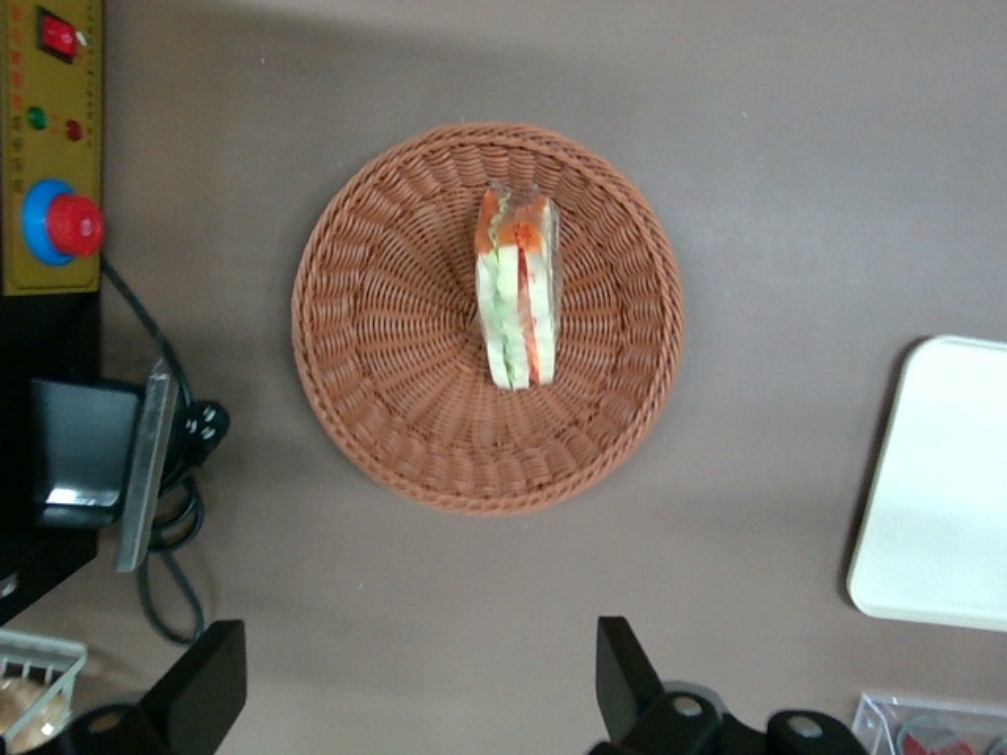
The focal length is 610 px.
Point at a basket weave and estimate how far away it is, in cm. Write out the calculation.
Position in the image: (400, 389)
Edge pixels: (293, 318), (683, 318)
Size in the image = 683 - 293 = 390 px
Physical size: about 28.9 cm
Depth = focal length * physical size / size in the image = 610 * 28.9 / 390 = 45.2 cm
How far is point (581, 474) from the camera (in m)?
0.48
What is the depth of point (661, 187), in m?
0.49
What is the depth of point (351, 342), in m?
0.49
